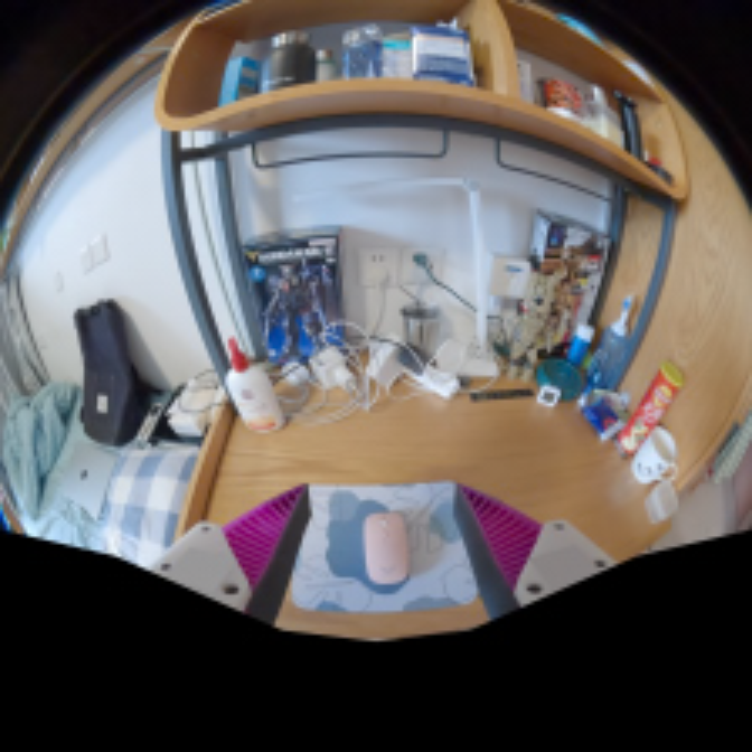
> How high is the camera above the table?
446 mm.
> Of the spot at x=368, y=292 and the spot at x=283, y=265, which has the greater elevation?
The spot at x=283, y=265.
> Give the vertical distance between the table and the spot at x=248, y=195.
411 mm.
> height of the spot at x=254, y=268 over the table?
263 mm.
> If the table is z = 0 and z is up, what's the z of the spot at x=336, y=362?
60 mm.
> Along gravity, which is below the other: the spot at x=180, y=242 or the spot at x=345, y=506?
The spot at x=345, y=506.
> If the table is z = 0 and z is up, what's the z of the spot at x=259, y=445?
0 mm.
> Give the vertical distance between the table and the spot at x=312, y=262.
260 mm.
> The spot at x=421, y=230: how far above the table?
294 mm.
